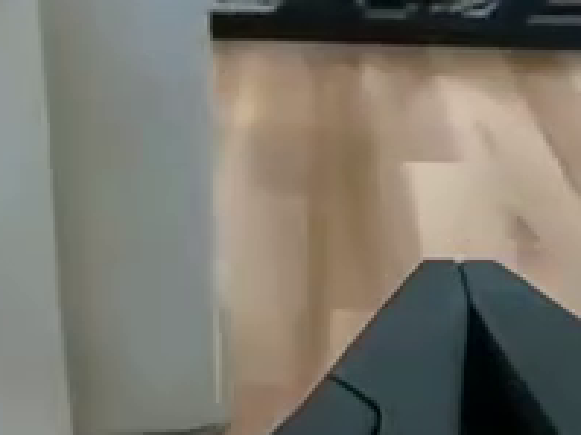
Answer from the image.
Point [135, 348] has a depth from the camera of 31.9 centimeters.
Of the two, point [205, 410] and point [424, 325], the farther is point [205, 410].
With point [191, 267] set to zero depth, point [544, 170] sits at 22.1 centimeters.
